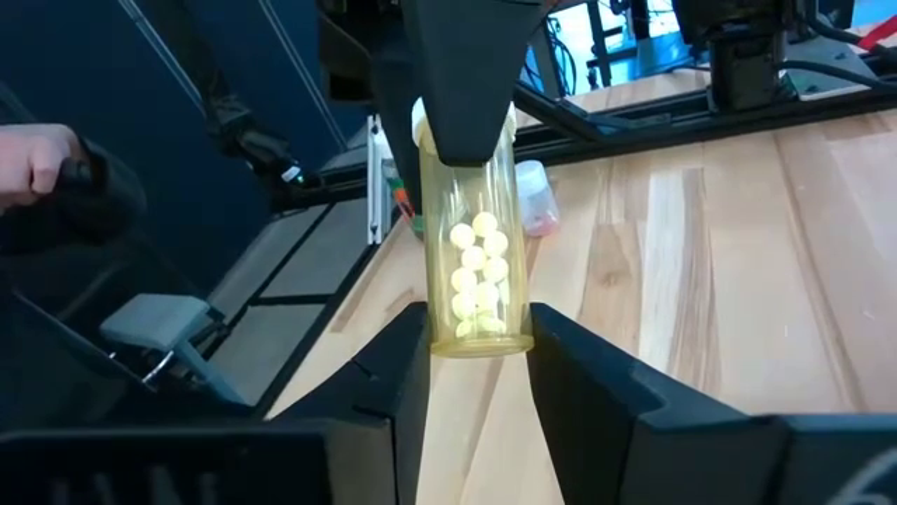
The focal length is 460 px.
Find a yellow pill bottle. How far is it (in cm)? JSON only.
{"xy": [478, 292], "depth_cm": 9.5}
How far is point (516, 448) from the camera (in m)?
0.261
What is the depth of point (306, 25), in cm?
319.4
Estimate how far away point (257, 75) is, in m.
2.809
